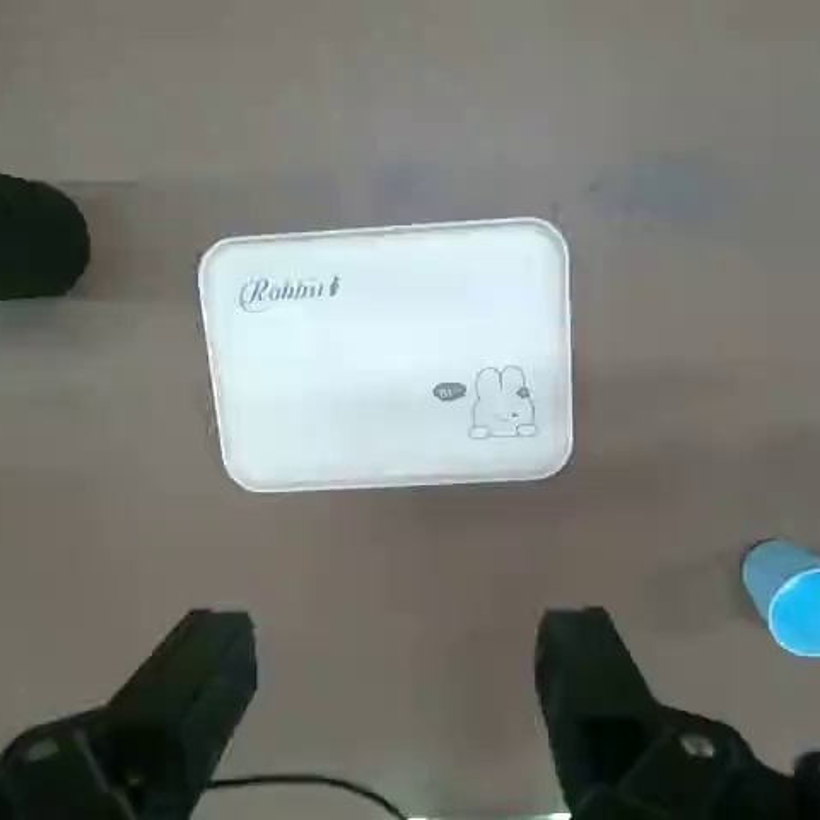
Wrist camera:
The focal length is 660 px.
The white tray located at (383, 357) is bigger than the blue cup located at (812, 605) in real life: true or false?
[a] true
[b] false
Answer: a
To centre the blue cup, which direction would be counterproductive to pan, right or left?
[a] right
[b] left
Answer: b
